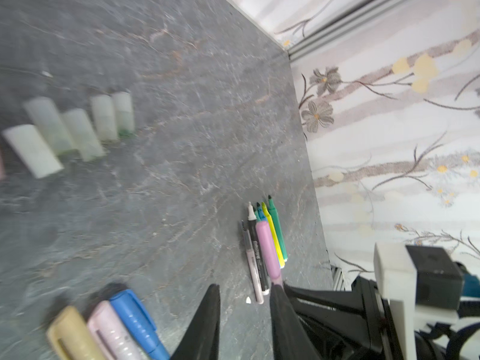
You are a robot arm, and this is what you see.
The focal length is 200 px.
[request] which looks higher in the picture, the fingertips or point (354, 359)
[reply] The fingertips
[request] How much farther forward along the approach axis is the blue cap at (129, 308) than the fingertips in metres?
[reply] 0.041 meters
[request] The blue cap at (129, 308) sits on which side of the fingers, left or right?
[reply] Left
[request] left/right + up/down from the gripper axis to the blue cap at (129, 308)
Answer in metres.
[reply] Left by 0.094 meters; down by 0.073 meters
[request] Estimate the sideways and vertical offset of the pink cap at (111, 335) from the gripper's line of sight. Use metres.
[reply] Left by 0.101 meters; down by 0.079 meters
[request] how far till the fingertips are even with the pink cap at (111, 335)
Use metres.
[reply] 0.025 meters
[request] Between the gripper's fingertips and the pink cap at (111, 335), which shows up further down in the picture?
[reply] The pink cap at (111, 335)
